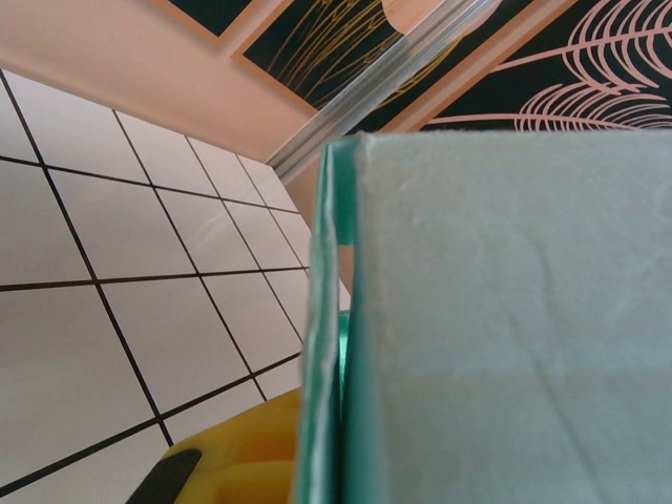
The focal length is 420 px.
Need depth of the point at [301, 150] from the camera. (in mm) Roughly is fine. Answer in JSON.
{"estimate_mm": 712}
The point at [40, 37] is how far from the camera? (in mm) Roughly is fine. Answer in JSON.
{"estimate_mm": 348}
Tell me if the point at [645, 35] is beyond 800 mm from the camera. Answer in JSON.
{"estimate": false}
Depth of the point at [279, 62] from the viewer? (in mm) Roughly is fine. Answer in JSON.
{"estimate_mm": 534}
